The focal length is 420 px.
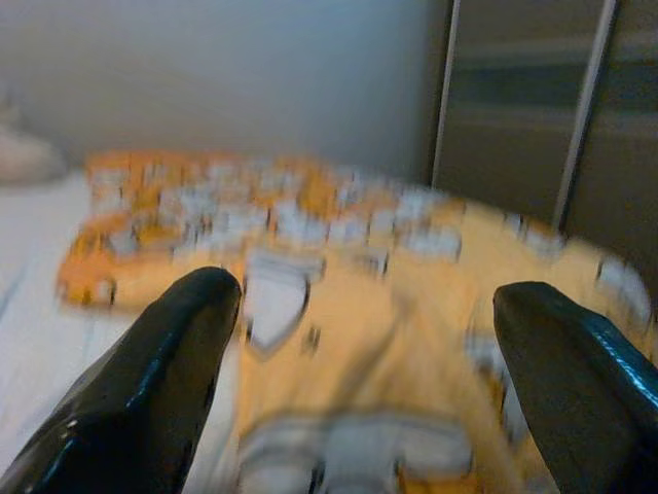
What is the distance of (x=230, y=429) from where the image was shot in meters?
0.393

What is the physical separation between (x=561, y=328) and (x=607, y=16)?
154.8 cm

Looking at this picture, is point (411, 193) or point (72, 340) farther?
point (411, 193)

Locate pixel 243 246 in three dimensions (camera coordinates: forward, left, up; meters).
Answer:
(0.610, 0.128, 0.001)

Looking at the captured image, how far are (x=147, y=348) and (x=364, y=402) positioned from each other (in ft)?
1.280

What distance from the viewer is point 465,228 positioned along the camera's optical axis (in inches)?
32.25

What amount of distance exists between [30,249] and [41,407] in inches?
16.88

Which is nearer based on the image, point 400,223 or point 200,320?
point 200,320

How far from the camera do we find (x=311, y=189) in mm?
1072

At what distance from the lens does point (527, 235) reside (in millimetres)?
812

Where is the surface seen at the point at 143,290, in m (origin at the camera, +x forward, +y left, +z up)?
(0.524, 0.235, -0.054)

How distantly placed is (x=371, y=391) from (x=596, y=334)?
1.250ft

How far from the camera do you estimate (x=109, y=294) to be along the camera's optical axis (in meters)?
0.531

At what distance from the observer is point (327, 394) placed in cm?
41.5

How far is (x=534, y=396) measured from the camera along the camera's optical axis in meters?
0.086

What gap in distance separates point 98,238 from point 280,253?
0.373 meters

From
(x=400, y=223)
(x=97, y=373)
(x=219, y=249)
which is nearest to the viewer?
(x=97, y=373)

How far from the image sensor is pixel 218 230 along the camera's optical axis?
77.3cm

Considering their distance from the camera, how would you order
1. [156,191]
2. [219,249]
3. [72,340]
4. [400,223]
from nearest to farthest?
[72,340] → [219,249] → [400,223] → [156,191]

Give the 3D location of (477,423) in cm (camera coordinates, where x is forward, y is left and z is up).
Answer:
(44.2, -15.5, -18.7)

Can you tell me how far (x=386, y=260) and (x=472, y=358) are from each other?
209 millimetres

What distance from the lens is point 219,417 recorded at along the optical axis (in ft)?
1.305

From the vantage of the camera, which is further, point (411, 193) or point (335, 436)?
point (411, 193)
